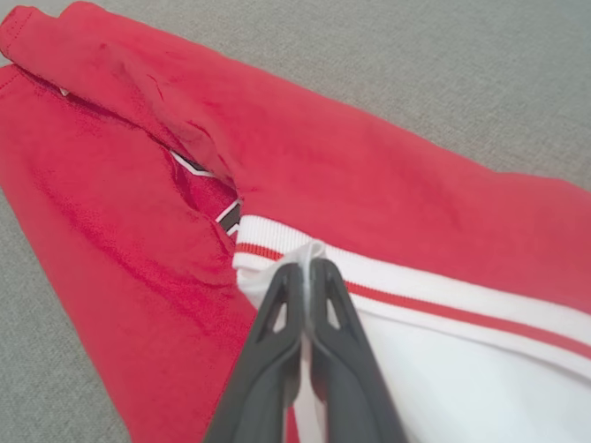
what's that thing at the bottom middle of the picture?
it looks like a dark grey gripper with two fingers pinching some fabric.

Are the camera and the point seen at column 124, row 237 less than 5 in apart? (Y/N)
N.

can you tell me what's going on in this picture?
a gripper is pinching the striped edge of some red and white fabric lying on a plain grey surface.

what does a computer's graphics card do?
it handles the work of drawing images and video for the screen.

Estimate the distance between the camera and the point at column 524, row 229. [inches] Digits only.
5.3

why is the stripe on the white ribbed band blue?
it's not blue, the stripe is red.

